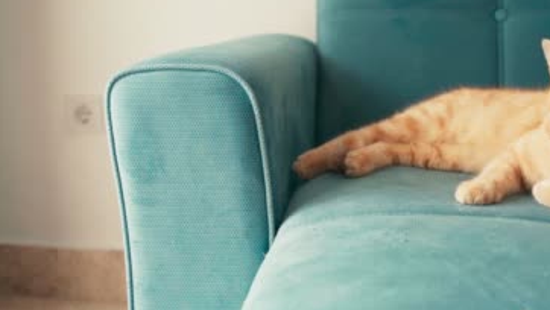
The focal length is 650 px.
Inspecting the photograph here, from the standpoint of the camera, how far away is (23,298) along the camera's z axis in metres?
1.83

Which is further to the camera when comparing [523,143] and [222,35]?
[222,35]

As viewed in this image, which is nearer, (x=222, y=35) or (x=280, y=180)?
(x=280, y=180)

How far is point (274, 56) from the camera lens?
1122 millimetres

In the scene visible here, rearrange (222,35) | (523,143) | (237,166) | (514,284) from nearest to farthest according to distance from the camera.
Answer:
(514,284) < (237,166) < (523,143) < (222,35)

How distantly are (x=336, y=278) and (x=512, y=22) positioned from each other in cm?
97

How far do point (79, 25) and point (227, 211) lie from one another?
1034 mm

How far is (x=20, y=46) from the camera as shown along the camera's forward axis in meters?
1.79

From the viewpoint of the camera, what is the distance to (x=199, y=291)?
3.17ft

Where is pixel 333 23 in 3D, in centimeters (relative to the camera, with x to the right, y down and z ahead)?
(13, -30, 145)

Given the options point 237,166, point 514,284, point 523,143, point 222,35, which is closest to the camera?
point 514,284

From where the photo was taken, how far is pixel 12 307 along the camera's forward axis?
1766 mm

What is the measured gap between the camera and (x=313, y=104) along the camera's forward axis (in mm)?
1432

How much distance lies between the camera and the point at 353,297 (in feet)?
2.09

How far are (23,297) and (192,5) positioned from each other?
36.6 inches

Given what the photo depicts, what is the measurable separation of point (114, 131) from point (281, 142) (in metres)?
0.27

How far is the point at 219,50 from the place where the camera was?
3.35ft

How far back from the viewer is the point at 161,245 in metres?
0.96

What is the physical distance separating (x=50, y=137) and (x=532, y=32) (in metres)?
1.29

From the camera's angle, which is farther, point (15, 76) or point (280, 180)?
point (15, 76)

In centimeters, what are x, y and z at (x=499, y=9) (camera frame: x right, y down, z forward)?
(51, -33, 143)

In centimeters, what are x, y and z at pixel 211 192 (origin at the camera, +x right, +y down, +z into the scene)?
(-9, 5, 94)

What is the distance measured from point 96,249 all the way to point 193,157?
1.02m
